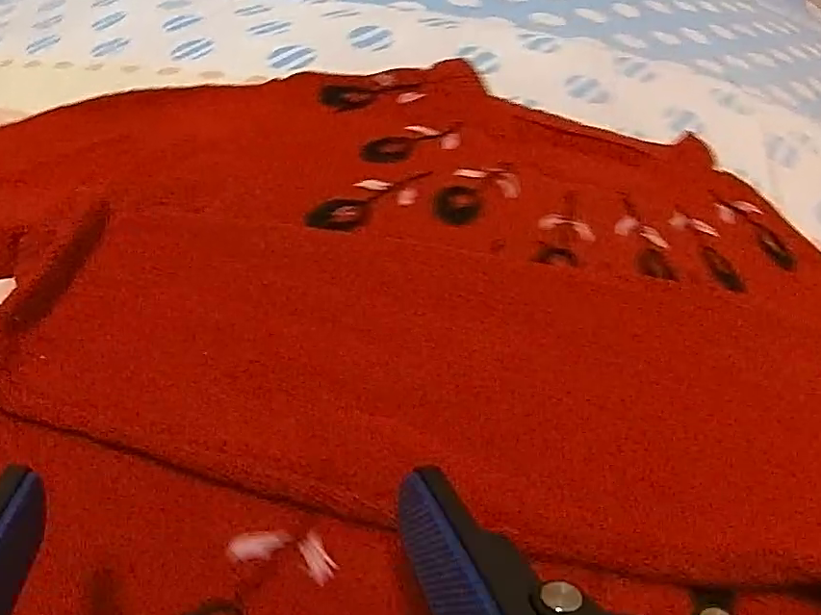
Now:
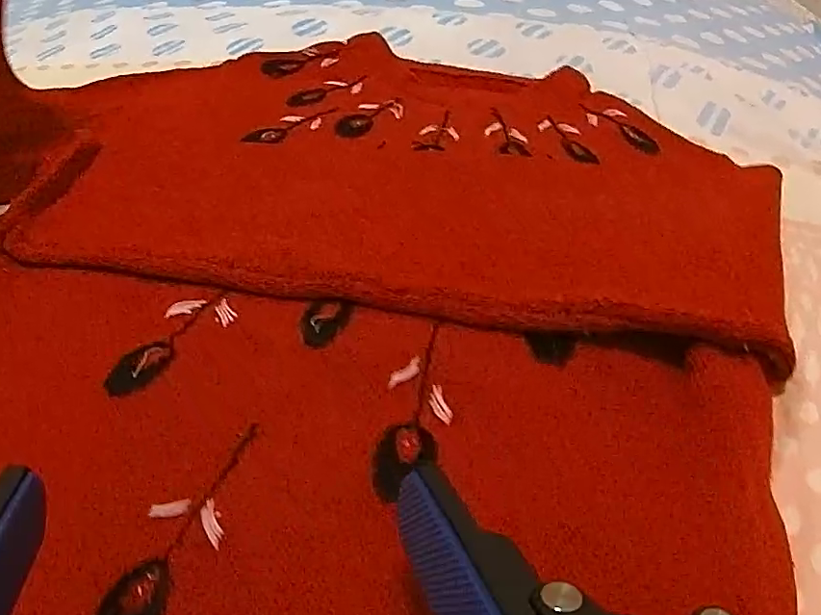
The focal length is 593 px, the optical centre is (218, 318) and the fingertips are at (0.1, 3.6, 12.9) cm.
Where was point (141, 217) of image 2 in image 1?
[170, 344]
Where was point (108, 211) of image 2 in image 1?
[123, 330]
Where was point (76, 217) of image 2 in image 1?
[79, 342]
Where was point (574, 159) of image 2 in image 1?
[718, 281]
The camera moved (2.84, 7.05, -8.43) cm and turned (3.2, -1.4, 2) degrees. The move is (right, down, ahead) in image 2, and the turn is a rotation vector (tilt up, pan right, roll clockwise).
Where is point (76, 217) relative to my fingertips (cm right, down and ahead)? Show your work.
Same point in image 1: (79, 342)
Lens distortion: small
Without the rotation = (79, 342) rotated by (-3.2, 1.4, -2) degrees = (95, 380)
Disparity in y = 380 − 217 = 163 px
Pixels from centre = 380 − 318 = 62 px
Depth = (focal length × move down − pixels from centre × move ahead) ÷ disparity = (593 × 7.05 − 62 × (-8.43)) ÷ 163 = (4180.65 − (-522.66)) ÷ 163 = 4703.31 ÷ 163 = 28.9 cm
Right of the camera ≈ -7.1 cm
Down from the camera ≈ -5.0 cm
Offset = (right, down, depth) − fingertips = (-7.1, -5.0, 28.9) − (0.1, 3.6, 12.9) = (-7.2, -8.6, 16.0) cm
Would closing now pinch that exact spot? no
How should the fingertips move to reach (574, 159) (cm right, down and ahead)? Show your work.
Same point in image 1: (718, 281)
Lens distortion: too large to triangulate
Depth ≈ 26.2 cm
Right of the camera ≈ 18.6 cm
Down from the camera ≈ -8.3 cm
Offset = (right, down, depth) − fingertips = (18.6, -8.3, 26.2) − (0.1, 3.6, 12.9) = (18.5, -11.9, 13.3) cm
Would closing now pinch that exact spot? no
